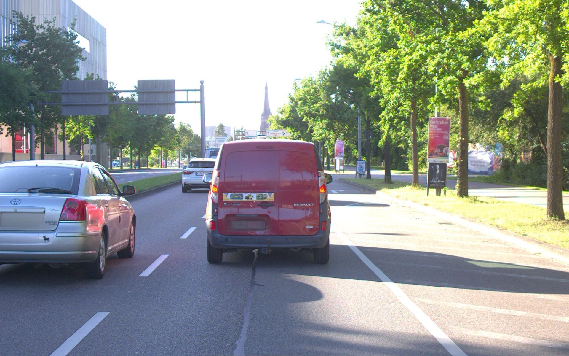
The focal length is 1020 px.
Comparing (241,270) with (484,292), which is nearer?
(484,292)

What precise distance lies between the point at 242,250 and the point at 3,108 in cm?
5824

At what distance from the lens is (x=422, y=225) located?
74.8 ft

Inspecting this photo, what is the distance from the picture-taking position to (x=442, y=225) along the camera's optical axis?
899 inches

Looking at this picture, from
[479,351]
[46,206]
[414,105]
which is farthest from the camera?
[414,105]

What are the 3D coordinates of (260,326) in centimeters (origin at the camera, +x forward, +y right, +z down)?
(920, -21, 137)

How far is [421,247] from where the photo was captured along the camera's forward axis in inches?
685

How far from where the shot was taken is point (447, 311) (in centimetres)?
1021

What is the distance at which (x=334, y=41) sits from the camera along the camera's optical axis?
5036cm

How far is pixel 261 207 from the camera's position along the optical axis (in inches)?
531

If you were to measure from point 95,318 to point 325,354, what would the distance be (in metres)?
2.65

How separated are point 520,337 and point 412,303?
212cm

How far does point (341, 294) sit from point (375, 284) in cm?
101

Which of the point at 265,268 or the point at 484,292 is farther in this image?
the point at 265,268

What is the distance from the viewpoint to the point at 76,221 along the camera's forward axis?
11.2 m

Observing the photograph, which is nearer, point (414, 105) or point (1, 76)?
point (414, 105)

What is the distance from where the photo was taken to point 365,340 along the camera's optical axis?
861 centimetres

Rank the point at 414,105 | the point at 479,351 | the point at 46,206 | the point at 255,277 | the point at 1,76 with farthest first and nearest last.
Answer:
the point at 1,76
the point at 414,105
the point at 255,277
the point at 46,206
the point at 479,351

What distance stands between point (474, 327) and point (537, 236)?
9.54 meters

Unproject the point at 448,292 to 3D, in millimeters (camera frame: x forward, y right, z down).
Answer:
(11596, 1892, 1337)

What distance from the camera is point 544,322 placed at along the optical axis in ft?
31.4

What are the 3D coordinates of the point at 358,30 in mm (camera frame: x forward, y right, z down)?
(42333, 3145, -5951)

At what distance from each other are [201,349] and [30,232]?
146 inches
